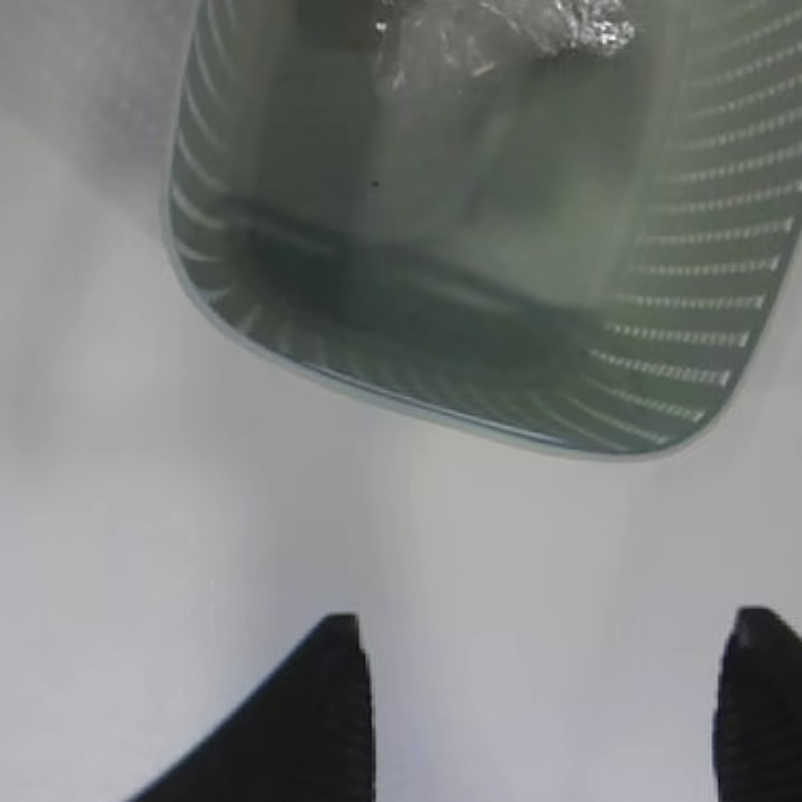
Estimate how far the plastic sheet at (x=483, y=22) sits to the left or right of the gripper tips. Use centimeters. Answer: 1.2 left
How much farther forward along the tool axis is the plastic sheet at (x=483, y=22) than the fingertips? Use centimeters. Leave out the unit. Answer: 22.4
